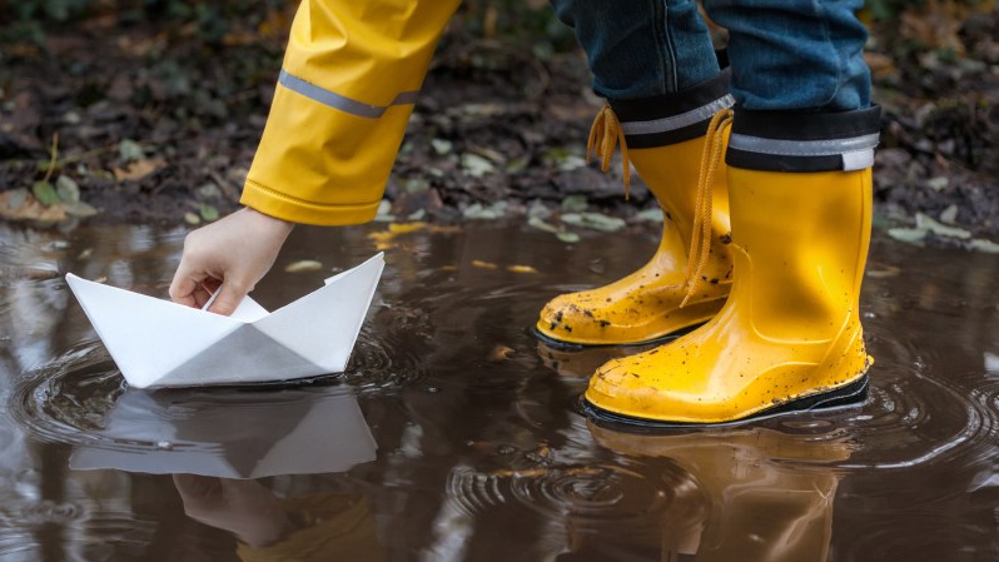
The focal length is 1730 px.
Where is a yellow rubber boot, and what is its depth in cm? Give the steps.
Position in the image: (768, 301)
Edges: (682, 423), (875, 110)
Apparent size = √((875 − 682)² + (423 − 110)²) = 368 px
Physical size ≈ 24.4 cm
Distance = focal length × physical size ÷ apparent size = 1730 × 24.4 ÷ 368 = 114.7 cm
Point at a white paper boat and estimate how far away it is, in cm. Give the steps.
Position in the image: (234, 336)
Edges: (102, 338), (359, 326)
Apparent size = √((359 − 102)² + (338 − 326)²) = 257 px
Physical size ≈ 17.0 cm
Distance = focal length × physical size ÷ apparent size = 1730 × 17.0 ÷ 257 = 114.4 cm
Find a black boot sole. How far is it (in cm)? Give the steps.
Position in the image: (786, 407)
Edges: (581, 412), (864, 397)
Apparent size = √((864 − 581)² + (412 − 397)²) = 283 px
Physical size ≈ 19.0 cm
Distance = focal length × physical size ÷ apparent size = 1730 × 19.0 ÷ 283 = 116.1 cm
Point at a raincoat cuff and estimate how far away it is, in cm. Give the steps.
Position in the image: (304, 208)
Edges: (240, 197), (372, 218)
Apparent size = √((372 − 240)² + (218 − 197)²) = 134 px
Physical size ≈ 8.3 cm
Distance = focal length × physical size ÷ apparent size = 1730 × 8.3 ÷ 134 = 107.2 cm
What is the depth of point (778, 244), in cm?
113.0
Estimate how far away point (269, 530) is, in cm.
98.7
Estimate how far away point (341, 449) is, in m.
1.087
